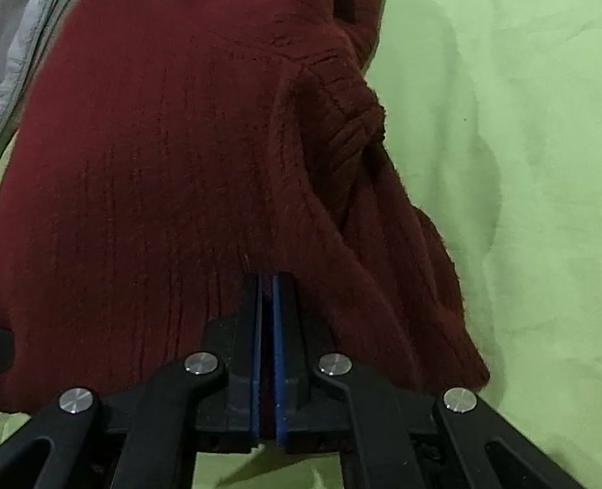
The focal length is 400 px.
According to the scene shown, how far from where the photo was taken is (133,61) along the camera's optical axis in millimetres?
164

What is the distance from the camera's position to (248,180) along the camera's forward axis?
127 millimetres

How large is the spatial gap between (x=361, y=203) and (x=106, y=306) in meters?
0.095

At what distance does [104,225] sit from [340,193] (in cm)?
8.3

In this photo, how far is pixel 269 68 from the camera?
13.2cm

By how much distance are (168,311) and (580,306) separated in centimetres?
13.1

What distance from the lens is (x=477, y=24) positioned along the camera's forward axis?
0.555ft

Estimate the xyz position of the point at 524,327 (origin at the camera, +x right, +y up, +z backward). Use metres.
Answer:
(0.071, -0.028, -0.113)

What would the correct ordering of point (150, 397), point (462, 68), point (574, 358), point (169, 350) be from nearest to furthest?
point (150, 397) < point (574, 358) < point (169, 350) < point (462, 68)

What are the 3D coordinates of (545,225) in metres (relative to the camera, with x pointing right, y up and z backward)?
(0.083, 0.003, -0.120)

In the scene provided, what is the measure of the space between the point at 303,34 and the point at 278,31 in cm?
1.0

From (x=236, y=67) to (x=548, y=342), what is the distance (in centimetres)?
14.3

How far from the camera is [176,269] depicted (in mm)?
129

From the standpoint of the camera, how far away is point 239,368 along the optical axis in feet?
0.270

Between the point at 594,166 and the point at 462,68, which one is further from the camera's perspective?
the point at 462,68

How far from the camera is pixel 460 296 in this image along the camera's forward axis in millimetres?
130

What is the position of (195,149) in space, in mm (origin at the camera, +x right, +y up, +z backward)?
(-36, 32, -131)

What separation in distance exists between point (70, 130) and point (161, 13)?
0.267ft

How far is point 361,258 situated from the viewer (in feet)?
0.416

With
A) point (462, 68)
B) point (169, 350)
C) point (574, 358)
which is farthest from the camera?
point (462, 68)

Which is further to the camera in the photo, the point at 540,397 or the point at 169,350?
the point at 169,350

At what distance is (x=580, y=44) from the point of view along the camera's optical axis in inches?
5.07

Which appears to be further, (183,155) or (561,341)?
(183,155)
